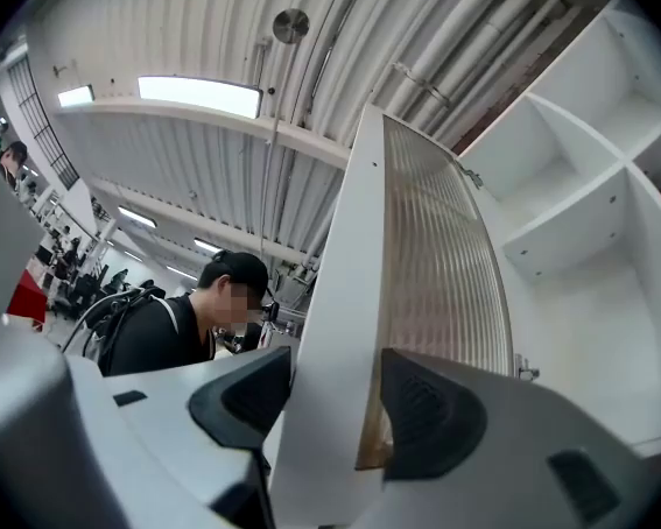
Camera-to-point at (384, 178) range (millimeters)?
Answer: 157
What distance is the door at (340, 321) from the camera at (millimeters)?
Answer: 104
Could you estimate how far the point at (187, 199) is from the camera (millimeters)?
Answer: 2402
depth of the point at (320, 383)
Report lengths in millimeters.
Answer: 88
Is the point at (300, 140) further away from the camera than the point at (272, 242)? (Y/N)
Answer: N
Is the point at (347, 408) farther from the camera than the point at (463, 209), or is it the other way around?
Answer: point at (463, 209)
